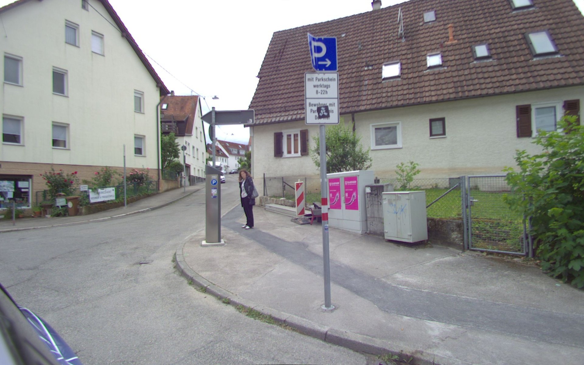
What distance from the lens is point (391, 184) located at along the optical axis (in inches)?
276

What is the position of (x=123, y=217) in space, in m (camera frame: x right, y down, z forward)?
(-7.31, 1.55, 13.49)

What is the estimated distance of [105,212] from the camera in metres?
14.8

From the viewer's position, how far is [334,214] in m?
8.37

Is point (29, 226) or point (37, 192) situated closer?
point (29, 226)

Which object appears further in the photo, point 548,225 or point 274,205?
point 274,205

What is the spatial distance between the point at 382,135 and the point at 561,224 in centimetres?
883

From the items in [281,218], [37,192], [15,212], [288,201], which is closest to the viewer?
[281,218]

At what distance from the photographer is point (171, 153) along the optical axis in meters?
28.5

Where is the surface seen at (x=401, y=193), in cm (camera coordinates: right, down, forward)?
(237, 24, 630)

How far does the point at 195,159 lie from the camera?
41.0 metres

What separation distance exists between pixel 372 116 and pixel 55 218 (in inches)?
605

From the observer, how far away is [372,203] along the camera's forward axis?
7.27m

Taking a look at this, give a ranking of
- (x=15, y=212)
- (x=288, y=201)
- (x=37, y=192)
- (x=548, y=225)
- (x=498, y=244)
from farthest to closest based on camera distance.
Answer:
(x=37, y=192)
(x=15, y=212)
(x=288, y=201)
(x=498, y=244)
(x=548, y=225)

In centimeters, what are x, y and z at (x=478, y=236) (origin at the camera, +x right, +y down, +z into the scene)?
(413, 116, 655)

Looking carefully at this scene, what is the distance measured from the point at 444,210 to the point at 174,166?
1178 inches

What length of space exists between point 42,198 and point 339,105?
1821 centimetres

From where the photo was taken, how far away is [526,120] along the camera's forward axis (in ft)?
35.0

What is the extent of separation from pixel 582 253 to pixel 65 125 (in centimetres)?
2185

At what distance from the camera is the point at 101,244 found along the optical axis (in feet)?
26.1

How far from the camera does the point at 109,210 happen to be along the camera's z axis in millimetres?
15100

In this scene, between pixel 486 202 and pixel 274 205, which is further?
pixel 274 205

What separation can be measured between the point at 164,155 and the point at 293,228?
20.7 m
